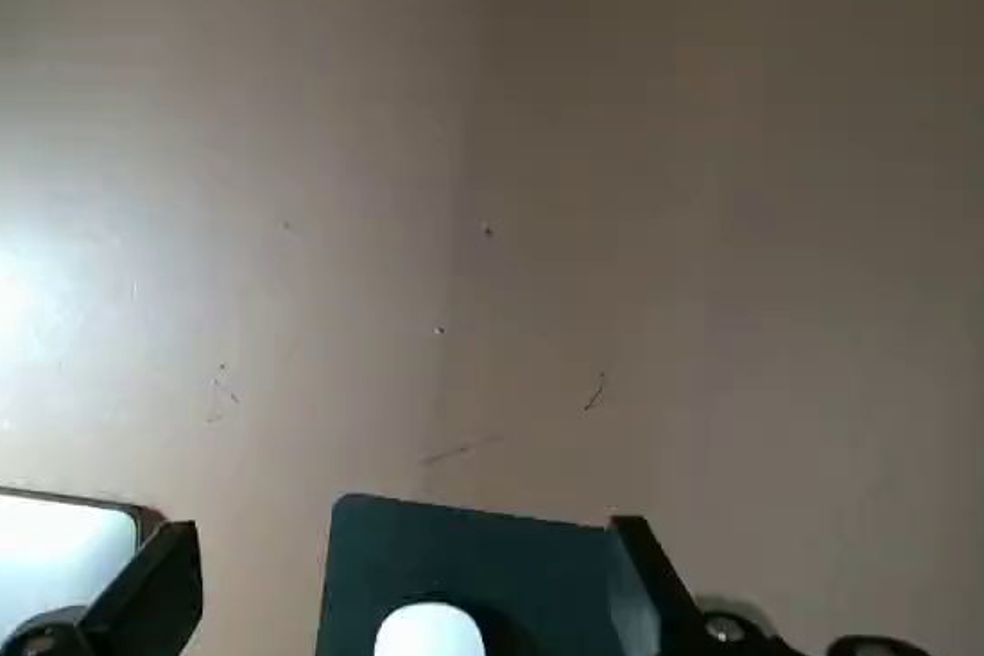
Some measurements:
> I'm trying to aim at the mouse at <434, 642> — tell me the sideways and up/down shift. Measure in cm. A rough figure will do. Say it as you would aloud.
Right: zero centimetres / down: fourteen centimetres.
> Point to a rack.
Not found.
